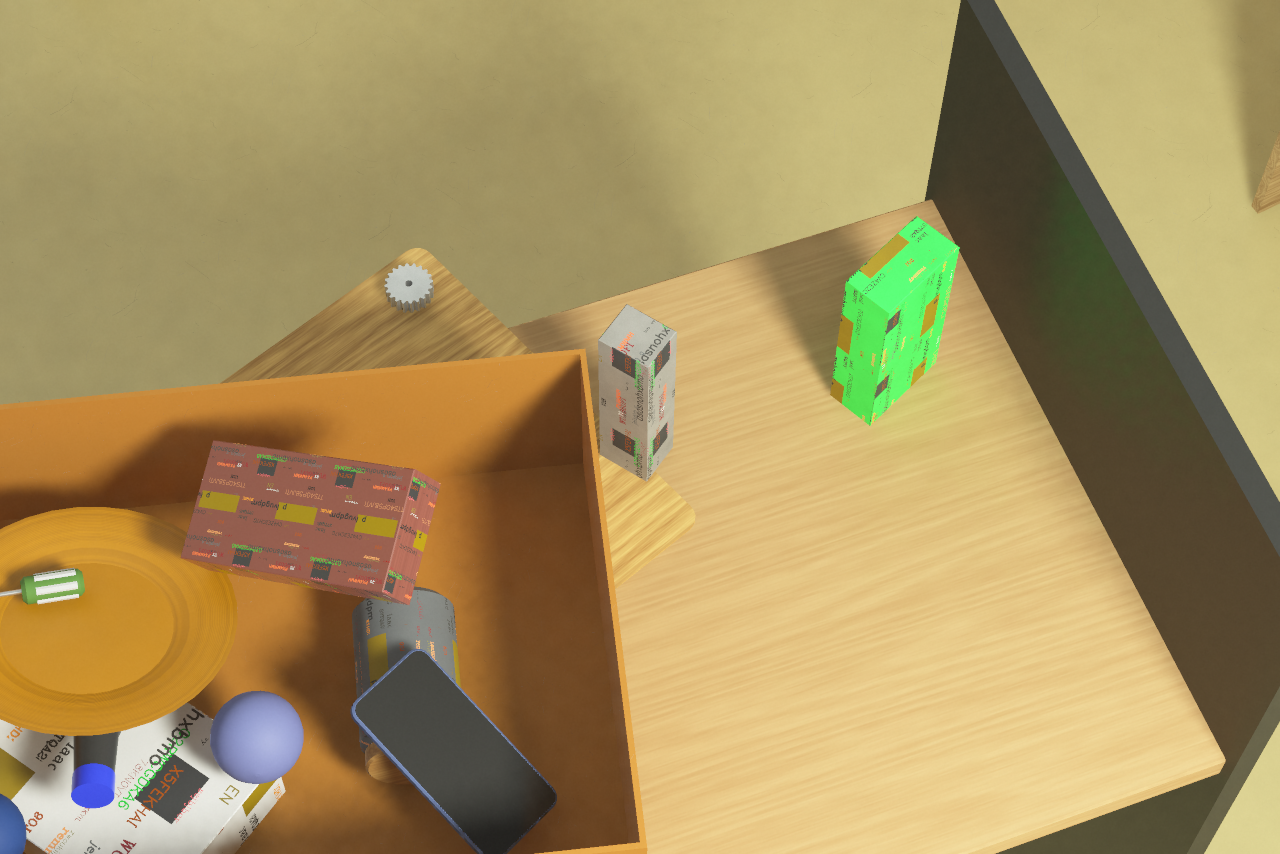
the ball at (256, 737) range from camera: 1.75 metres
estimated depth of point (374, 420): 1.91 metres
the plate at (113, 630) distance to camera: 1.80 metres
the screwdriver at (50, 586)-the gear at (409, 288) closer to camera: the screwdriver
nearest to cam (point (145, 767)|point (514, 319)): point (145, 767)
nearer to lens (point (345, 618) / point (695, 39)): point (345, 618)
point (943, 278) z-depth: 1.93 metres
range to point (1079, 529): 1.98 metres
